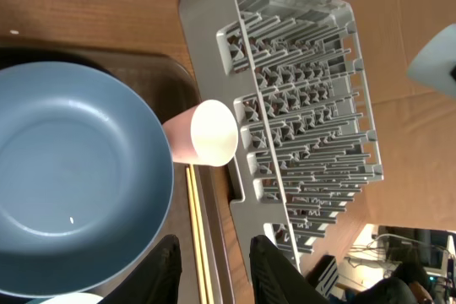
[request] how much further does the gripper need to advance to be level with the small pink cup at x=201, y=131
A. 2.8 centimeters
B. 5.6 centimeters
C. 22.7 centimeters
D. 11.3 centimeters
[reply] C
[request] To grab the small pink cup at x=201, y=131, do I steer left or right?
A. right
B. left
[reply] B
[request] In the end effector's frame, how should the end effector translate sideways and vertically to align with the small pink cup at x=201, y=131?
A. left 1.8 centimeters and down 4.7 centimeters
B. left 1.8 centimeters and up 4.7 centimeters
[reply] A
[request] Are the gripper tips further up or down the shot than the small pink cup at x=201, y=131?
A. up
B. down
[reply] B
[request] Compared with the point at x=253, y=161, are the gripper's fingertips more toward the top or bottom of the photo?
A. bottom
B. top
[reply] A
